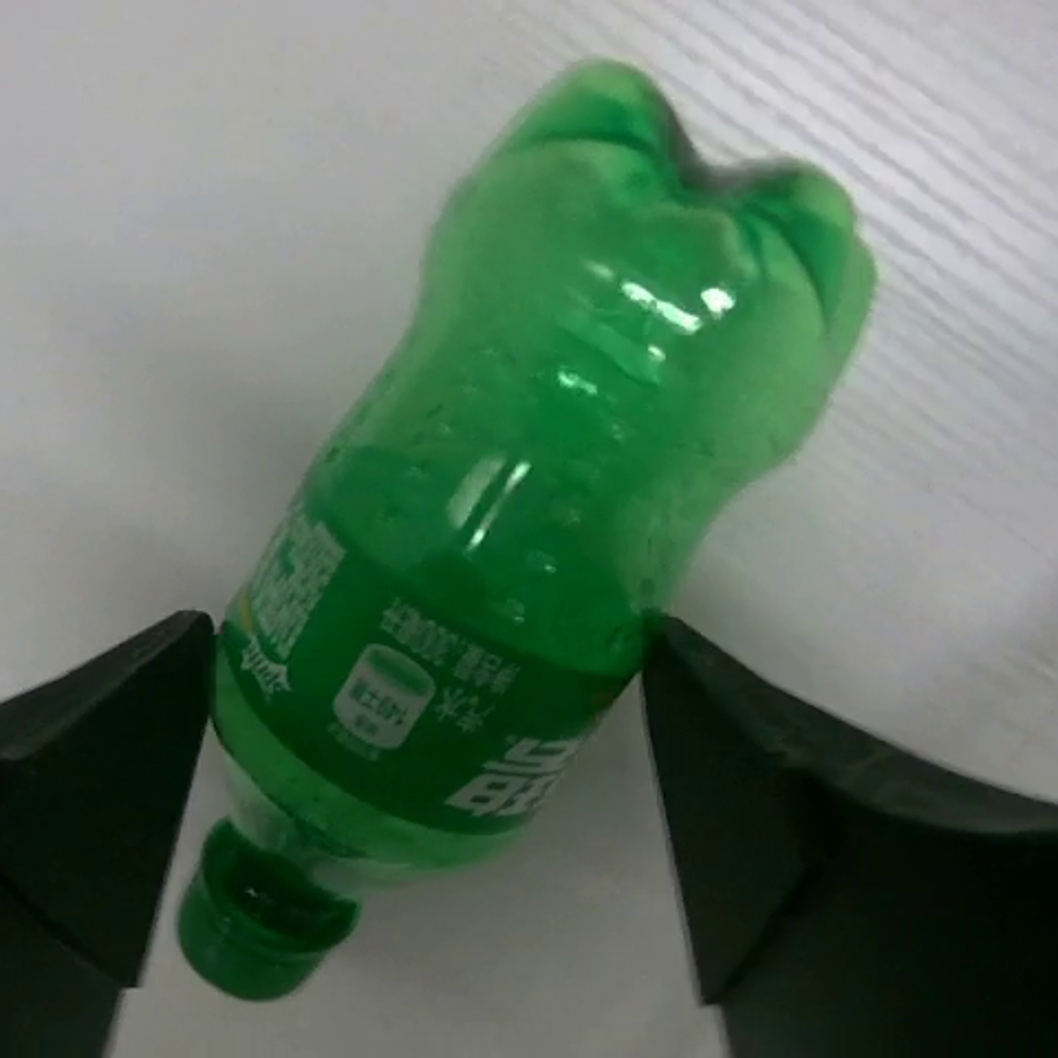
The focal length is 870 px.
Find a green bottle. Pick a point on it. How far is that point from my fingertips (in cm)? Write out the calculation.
Where the fingertips would meet: at (423, 634), depth ≈ 14.9 cm
Green bottle: at (635, 329), depth ≈ 12.2 cm
Ahead = object depth - fingertip depth = 12.2 - 14.9 = -2.7 cm
Right of the fingertips ≈ 3.1 cm
Down from the fingertips ≈ -4.6 cm
Straight-line distance = √(ahead² + right² + down²) = √((-2.7)² + 3.1² + (-4.6)²) = 6.2 cm
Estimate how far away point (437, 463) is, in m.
0.123
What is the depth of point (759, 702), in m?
0.102
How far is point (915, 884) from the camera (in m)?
0.060
